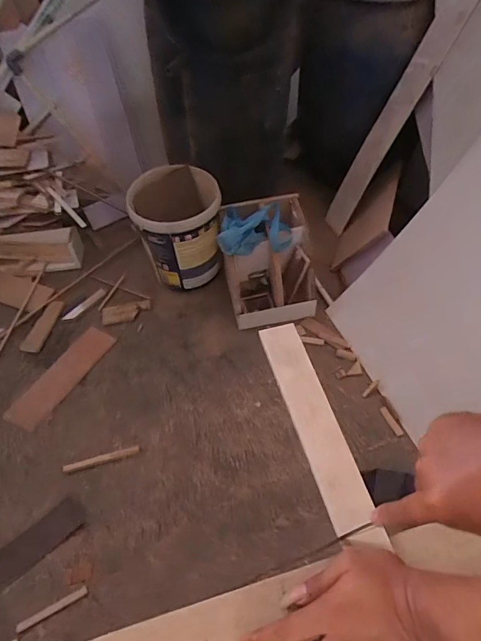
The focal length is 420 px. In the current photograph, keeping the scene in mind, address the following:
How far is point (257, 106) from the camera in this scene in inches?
57.03

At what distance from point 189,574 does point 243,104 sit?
1475 mm

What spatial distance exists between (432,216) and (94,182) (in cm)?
134.0

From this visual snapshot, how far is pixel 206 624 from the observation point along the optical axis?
0.392m

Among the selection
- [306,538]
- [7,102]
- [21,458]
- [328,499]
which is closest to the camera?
[328,499]

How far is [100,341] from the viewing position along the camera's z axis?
1.470 metres

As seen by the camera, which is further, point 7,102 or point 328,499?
point 7,102

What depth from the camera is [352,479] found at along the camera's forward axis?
0.447 meters

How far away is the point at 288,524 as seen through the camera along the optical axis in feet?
3.749

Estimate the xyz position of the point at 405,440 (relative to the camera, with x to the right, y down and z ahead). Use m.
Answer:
(0.487, 0.354, 1.222)

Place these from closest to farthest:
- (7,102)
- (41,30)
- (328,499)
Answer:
(328,499)
(41,30)
(7,102)

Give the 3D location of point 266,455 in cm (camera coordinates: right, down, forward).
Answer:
(7.8, 40.5, 125.6)

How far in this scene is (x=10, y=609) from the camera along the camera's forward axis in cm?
103.3

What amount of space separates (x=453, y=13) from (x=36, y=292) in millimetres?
1655

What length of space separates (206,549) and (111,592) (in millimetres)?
252

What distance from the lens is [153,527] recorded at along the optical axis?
116.4 cm

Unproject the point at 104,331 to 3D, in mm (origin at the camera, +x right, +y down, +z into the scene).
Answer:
(-479, 40, 1481)

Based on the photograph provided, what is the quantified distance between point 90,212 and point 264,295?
800mm

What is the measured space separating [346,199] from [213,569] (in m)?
1.372

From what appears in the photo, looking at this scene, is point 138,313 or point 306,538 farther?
point 138,313

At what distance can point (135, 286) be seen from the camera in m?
1.716

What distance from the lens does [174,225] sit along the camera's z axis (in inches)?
50.89

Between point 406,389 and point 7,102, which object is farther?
point 7,102
